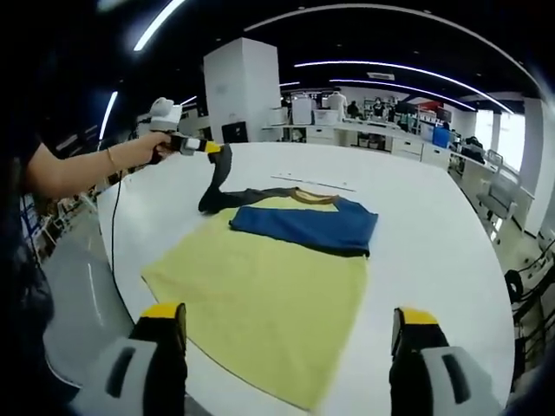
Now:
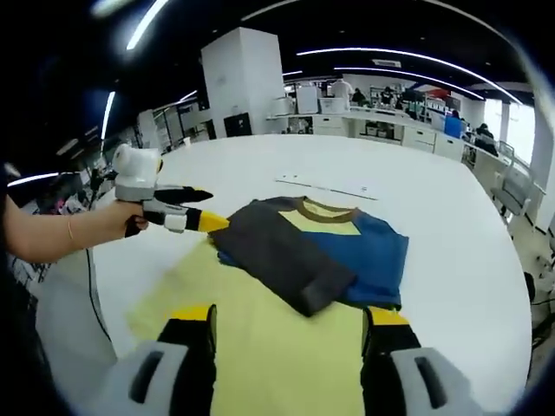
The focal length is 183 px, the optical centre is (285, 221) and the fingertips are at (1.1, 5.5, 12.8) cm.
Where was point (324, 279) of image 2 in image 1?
[310, 236]
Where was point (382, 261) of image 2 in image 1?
[355, 227]
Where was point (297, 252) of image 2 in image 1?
[288, 221]
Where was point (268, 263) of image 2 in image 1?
[267, 228]
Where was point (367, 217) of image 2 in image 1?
[344, 201]
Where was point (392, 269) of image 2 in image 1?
[363, 231]
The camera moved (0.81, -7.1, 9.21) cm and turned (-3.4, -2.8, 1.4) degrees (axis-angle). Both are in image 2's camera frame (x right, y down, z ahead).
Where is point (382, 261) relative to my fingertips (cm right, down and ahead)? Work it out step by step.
In image 1: (355, 227)
Lens distortion: too large to triangulate
Depth ≈ 24.1 cm
Right of the camera ≈ 14.5 cm
Down from the camera ≈ 5.9 cm
From the fingertips = (right, down, depth) - fingertips = (14.5, 5.9, 24.1) - (1.1, 5.5, 12.8) = (13.4, 0.4, 11.3) cm
Is that point where the fingertips would close? no
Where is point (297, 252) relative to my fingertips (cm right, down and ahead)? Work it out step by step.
In image 1: (288, 221)
Lens distortion: small
Corrected for the turn = (288, 221) rotated by (3.4, 2.8, -1.4) degrees = (297, 210)
Parallax in y = 210 - 252 = -42 px
Pixels from centre = 210 - 221 = -11 px
Depth = (focal length × move down - pixels from centre × move ahead) / parallax = (183 × (-7.1) - (-11) × 9.21) / (-42) = (-1299.3 - (-101.31)) / (-42) = -1197.99 / (-42) = 28.5 cm
Right of the camera = (x - centre x) × depth / focal length = (297 - 285) × 28.5 / 183 = 1.9 cm
Down from the camera = (y - centre y) × depth / focal length = (252 - 221) × 28.5 / 183 = 4.8 cm
From the fingertips = (right, down, depth) - fingertips = (1.9, 4.8, 28.5) - (1.1, 5.5, 12.8) = (0.8, -0.7, 15.7) cm
Is that point where the fingertips would close? no
